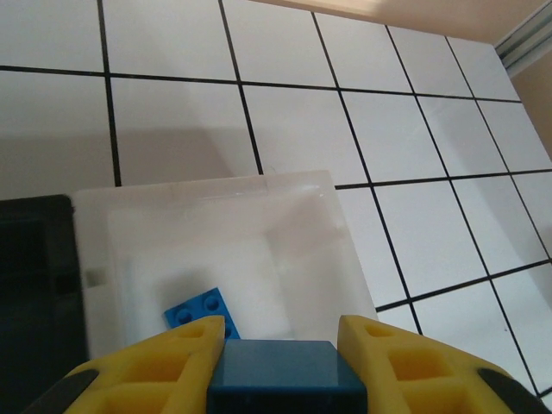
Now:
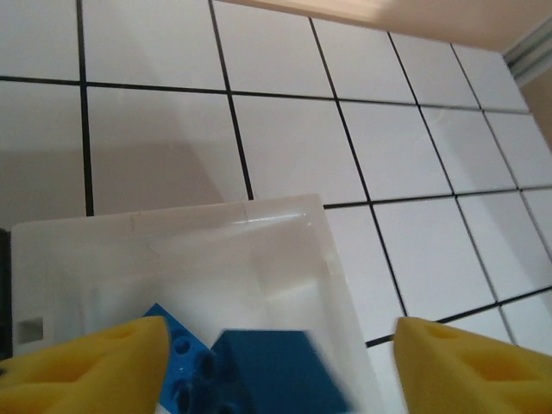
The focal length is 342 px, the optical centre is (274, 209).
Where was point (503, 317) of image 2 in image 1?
[494, 289]
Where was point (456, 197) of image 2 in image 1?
[451, 179]
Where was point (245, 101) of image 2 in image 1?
[254, 90]
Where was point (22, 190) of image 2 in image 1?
[59, 171]
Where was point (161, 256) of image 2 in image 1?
[191, 225]
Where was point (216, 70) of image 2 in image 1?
[226, 62]
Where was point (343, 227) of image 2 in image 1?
[347, 206]
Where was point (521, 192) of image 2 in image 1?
[511, 176]
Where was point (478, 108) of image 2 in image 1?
[471, 97]
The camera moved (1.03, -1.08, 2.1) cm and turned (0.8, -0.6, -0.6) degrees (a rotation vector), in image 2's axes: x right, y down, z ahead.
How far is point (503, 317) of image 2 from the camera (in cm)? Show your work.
In image 1: (494, 289)
Lens distortion: small
With the camera's turn undone = (494, 289) rotated by (-0.8, 0.6, 0.6) degrees = (499, 297)
Disparity in y = 297 - 317 = -20 px
Pixels from centre = 297 - 209 = 88 px
Depth = (focal length × move down - pixels from centre × move ahead) / disparity = (342 × (-1.08) - 88 × 2.1) / (-20) = (-369.36 - 184.8) / (-20) = -554.16 / (-20) = 27.7 cm
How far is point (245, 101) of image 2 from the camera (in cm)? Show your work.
In image 1: (254, 90)
Lens distortion: small
With the camera's turn undone = (254, 90) rotated by (-0.8, 0.6, 0.6) degrees = (259, 95)
Disparity in x = 259 - 245 = 14 px
Pixels from centre = 259 - 274 = -15 px
Depth = (focal length × move right - pixels from centre × move ahead) / disparity = (342 × 1.03 - (-15) × 2.1) / 14 = (352.26 - (-31.5)) / 14 = 383.76 / 14 = 27.4 cm
